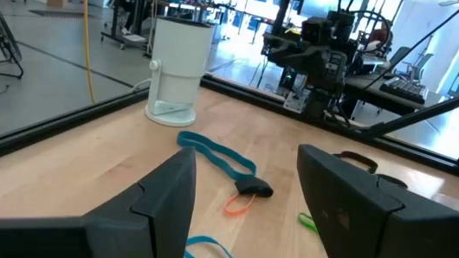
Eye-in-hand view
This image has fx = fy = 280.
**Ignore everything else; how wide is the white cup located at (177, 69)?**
About 9.7 centimeters.

